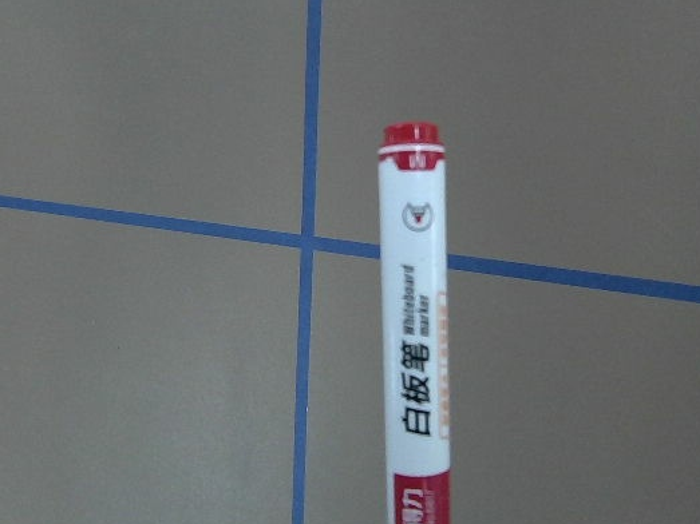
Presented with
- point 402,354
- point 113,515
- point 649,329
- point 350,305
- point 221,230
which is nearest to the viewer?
point 402,354

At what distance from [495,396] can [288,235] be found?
0.594 feet

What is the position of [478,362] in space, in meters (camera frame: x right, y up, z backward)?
(0.085, -0.067, -0.412)

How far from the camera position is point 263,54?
0.425 m

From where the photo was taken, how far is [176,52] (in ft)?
1.482

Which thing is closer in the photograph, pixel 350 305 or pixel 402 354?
pixel 402 354

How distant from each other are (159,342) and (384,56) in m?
0.290

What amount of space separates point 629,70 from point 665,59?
1.9 cm

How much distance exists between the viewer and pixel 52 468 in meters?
0.591

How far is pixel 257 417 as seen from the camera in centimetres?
49.0

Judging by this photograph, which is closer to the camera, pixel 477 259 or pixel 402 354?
pixel 402 354

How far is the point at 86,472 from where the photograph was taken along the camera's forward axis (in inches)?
22.66

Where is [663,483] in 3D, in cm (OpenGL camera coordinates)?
(19.4, -13.7, -38.1)

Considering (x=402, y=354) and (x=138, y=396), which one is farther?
(x=138, y=396)

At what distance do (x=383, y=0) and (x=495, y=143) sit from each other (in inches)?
4.53

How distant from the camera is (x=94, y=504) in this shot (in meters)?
0.580

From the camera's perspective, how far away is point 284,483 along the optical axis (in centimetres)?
49.2

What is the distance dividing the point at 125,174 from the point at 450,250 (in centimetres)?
26.4

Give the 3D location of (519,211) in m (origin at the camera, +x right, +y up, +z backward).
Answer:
(0.105, 0.031, -0.381)

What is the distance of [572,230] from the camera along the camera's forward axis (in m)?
0.371

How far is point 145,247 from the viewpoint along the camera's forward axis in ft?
1.637

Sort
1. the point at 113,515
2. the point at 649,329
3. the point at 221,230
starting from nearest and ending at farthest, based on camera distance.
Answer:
1. the point at 649,329
2. the point at 221,230
3. the point at 113,515

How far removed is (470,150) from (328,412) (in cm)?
21.8
